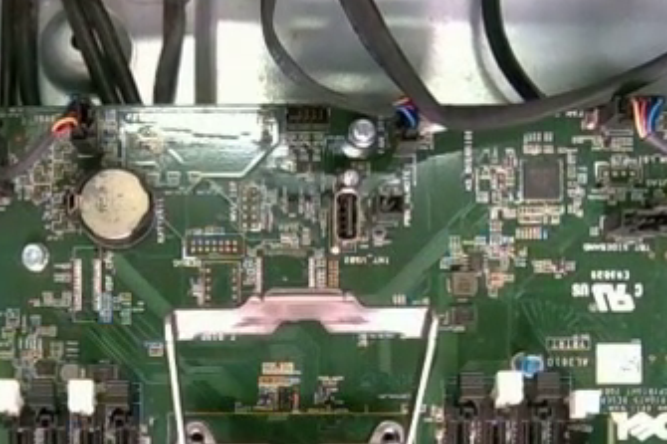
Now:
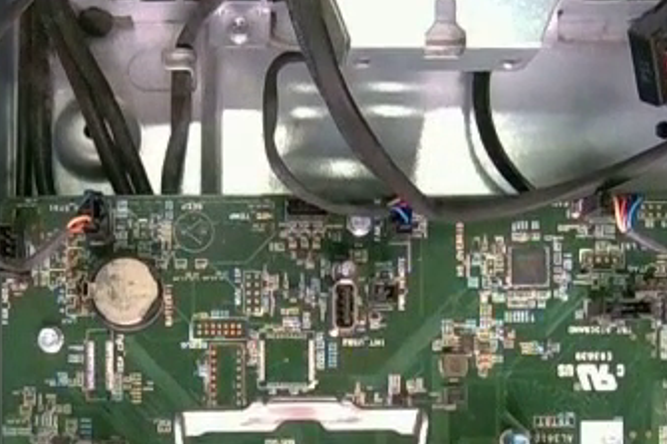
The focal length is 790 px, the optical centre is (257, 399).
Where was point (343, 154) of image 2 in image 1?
[345, 64]
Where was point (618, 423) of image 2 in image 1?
[636, 346]
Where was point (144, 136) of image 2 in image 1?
[135, 50]
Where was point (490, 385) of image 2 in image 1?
[501, 305]
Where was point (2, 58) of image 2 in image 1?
out of view
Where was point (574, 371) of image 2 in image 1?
[589, 291]
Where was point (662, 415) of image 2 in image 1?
out of view
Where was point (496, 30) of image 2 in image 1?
out of view
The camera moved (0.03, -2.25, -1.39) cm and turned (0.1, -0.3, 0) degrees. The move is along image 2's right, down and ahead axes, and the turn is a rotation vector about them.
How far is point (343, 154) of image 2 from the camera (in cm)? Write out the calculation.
In image 1: (345, 64)
Lens distortion: small
Without the rotation = (345, 64) rotated by (-0.1, 0.3, 0) degrees = (349, 65)
Shift in y = 65 - 154 = -89 px
Pixels from centre = 65 - 399 = -334 px
Depth = (focal length * move down - pixels from centre * move ahead) / shift = (790 * (-2.25) - (-334) * (-1.39)) / (-89) = (-1777.5 - 464.26) / (-89) = -2241.76 / (-89) = 25.2 cm
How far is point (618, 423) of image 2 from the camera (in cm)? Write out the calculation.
In image 1: (636, 346)
Lens distortion: small
Without the rotation = (636, 346) rotated by (-0.1, 0.3, 0) degrees = (641, 347)
Shift in y = 347 - 423 = -76 px
Pixels from centre = 347 - 399 = -52 px
Depth = (focal length * move down - pixels from centre * move ahead) / shift = (790 * (-2.25) - (-52) * (-1.39)) / (-76) = (-1777.5 - 72.28) / (-76) = -1849.78 / (-76) = 24.3 cm
